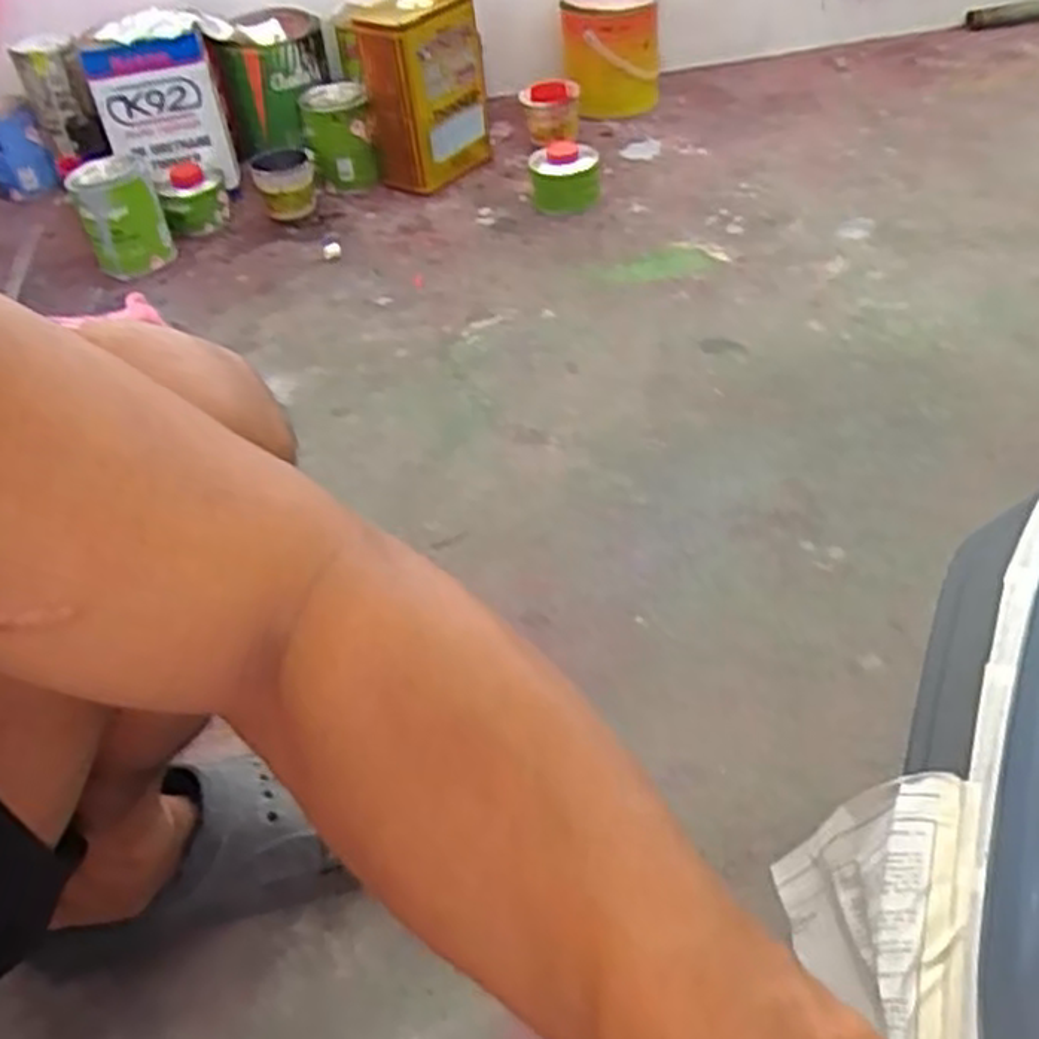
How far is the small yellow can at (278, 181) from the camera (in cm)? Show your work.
Opposite edges: (283, 148), (283, 223)
Physical size ≈ 10.6 cm
Apparent size = 223 - 148 = 75 px
Focal length ≈ 1030 px
Depth = focal length × physical size / apparent size = 1030 × 10.6 / 75 = 145.6 cm
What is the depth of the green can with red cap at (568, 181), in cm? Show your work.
Opposite edges: (564, 140), (564, 214)
Physical size ≈ 10.1 cm
Apparent size = 214 - 140 = 74 px
Depth = focal length × physical size / apparent size = 1030 × 10.1 / 74 = 140.6 cm
